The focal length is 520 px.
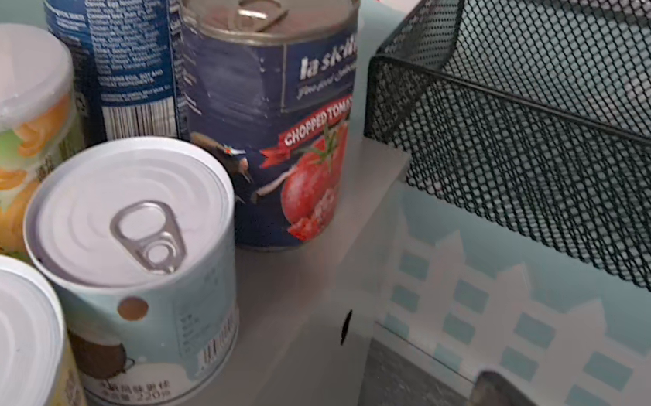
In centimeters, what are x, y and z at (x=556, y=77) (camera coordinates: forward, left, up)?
(42.2, -16.4, 9.1)

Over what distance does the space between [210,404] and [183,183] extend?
0.077m

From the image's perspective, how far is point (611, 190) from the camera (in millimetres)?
277

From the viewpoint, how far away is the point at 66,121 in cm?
20.3

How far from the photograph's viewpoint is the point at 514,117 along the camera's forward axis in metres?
0.274

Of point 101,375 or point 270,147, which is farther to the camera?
point 270,147

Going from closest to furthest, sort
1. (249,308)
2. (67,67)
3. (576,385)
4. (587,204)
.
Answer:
(67,67) < (249,308) < (587,204) < (576,385)

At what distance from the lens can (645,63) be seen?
38.9cm

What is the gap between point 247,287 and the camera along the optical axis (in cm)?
23.9

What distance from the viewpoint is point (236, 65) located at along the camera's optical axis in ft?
0.619

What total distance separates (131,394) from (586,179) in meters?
0.223

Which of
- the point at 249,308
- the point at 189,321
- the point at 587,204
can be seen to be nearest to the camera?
the point at 189,321

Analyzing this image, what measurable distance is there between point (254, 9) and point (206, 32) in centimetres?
2.4

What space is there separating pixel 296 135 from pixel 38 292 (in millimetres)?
112

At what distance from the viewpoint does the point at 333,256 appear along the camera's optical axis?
0.259 meters

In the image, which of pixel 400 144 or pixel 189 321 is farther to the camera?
pixel 400 144

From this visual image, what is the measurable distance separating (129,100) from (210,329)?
12.1cm

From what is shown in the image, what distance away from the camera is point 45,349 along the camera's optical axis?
138 mm

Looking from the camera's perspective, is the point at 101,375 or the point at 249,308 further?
the point at 249,308

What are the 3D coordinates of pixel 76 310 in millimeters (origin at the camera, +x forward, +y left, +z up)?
(160, 80, -32)

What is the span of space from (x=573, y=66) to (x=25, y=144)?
0.377 meters

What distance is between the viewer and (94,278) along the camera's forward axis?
158 mm

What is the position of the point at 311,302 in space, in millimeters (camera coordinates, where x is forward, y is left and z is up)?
(239, 9, -39)
